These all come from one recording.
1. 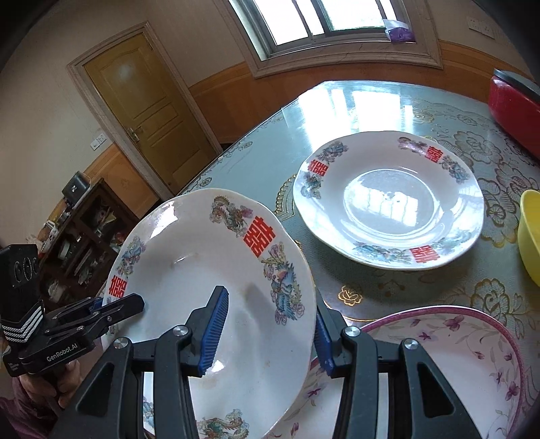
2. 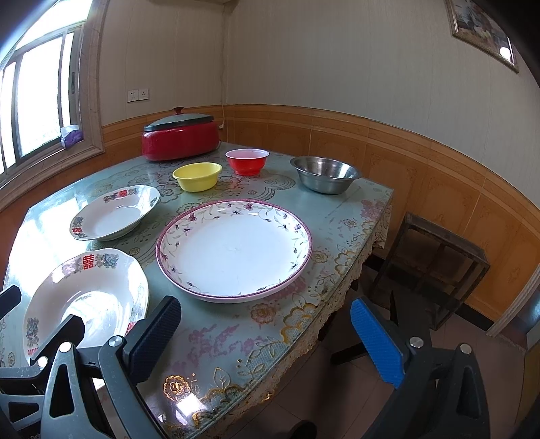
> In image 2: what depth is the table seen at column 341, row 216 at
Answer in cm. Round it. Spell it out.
thirty-nine centimetres
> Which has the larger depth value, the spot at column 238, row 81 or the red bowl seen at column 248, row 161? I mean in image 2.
the spot at column 238, row 81
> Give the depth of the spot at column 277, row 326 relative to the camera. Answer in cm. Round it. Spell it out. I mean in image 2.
twenty centimetres
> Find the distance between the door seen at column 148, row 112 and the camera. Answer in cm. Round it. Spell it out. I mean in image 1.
one hundred seventy-six centimetres
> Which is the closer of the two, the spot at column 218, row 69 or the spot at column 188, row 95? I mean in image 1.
the spot at column 218, row 69
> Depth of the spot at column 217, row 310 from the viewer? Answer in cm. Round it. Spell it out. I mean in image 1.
ten centimetres
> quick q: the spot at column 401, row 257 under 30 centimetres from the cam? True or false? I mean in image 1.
true
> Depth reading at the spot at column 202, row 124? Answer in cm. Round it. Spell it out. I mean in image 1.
two hundred twenty-five centimetres
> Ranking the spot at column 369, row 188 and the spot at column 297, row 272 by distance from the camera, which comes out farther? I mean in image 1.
the spot at column 369, row 188
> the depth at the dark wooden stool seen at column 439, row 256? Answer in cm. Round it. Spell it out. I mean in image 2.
one hundred centimetres
